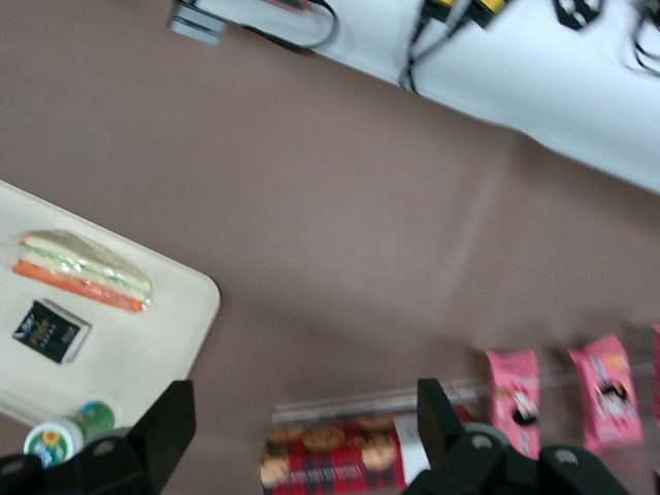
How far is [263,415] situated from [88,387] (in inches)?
9.17

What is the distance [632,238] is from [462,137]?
0.849 ft

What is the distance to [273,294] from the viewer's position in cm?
52.0

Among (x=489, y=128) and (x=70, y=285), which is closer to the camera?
(x=70, y=285)

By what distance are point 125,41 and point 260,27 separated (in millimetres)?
189

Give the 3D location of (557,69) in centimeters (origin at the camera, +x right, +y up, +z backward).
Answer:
(30.1, 24.2, -53.2)

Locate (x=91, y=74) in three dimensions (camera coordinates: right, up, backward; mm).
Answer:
(-336, 240, -543)

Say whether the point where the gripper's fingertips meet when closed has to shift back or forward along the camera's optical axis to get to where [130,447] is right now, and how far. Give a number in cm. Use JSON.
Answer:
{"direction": "back", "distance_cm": 5.6}

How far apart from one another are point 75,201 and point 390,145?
1.414ft

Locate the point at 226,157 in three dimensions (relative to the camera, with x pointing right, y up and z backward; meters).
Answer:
(-0.145, 0.122, -0.532)

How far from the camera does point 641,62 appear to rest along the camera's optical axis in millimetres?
529

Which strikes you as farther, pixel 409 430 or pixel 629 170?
pixel 629 170

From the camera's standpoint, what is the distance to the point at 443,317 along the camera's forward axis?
514 millimetres

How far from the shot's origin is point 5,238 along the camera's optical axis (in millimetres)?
532

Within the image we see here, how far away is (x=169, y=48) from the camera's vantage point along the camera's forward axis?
543 millimetres

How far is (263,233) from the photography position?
525 mm

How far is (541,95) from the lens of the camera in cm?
53.0

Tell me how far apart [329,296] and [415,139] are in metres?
0.237

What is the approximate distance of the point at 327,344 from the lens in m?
0.515

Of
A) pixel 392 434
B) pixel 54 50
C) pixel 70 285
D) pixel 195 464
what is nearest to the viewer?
pixel 392 434

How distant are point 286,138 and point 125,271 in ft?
0.896

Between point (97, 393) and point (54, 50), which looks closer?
point (97, 393)

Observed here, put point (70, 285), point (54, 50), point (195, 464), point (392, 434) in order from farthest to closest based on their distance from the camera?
point (54, 50), point (195, 464), point (70, 285), point (392, 434)

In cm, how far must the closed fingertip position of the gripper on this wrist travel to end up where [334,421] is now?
36.8

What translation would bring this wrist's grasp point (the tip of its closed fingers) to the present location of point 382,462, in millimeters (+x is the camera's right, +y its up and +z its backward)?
(57, -162, -241)

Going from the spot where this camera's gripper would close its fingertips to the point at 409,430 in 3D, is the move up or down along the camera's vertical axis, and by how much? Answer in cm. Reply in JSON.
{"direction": "down", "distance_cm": 14.4}

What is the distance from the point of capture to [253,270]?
20.58 inches
